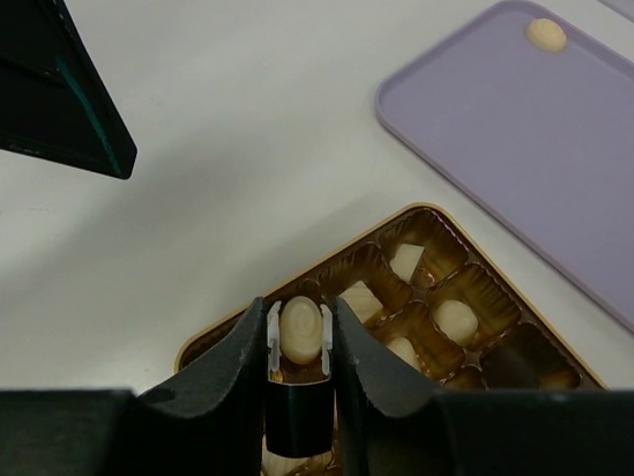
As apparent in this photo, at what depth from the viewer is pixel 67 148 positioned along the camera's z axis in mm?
140

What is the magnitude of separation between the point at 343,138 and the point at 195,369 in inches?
11.80

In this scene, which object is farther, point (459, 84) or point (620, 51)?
point (620, 51)

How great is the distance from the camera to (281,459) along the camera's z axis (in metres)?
0.234

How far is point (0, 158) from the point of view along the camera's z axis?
339mm

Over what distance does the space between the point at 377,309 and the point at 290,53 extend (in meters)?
0.252

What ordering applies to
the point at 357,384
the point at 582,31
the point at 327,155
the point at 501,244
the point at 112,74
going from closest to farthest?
the point at 357,384 → the point at 501,244 → the point at 327,155 → the point at 112,74 → the point at 582,31

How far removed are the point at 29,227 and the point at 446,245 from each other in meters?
0.286

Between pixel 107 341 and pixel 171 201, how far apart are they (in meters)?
0.108

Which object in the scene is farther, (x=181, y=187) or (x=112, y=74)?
(x=112, y=74)

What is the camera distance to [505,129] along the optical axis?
377 mm

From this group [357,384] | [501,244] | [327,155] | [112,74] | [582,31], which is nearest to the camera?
[357,384]

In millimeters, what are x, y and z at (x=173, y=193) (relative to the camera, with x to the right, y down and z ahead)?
(-106, -33, 334)

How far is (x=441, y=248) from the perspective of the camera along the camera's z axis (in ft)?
0.916

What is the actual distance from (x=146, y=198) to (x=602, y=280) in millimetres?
332

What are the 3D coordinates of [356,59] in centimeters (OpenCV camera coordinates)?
(3.5, -16.0, 40.8)

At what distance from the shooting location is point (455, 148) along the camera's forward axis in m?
0.365

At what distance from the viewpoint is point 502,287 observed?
0.832ft

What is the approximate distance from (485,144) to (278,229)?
183 millimetres

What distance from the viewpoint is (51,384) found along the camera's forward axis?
0.878 ft

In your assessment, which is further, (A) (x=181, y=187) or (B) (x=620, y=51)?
(B) (x=620, y=51)

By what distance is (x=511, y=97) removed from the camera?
15.51 inches

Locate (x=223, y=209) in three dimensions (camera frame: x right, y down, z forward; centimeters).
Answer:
(-6.9, -2.1, 33.0)
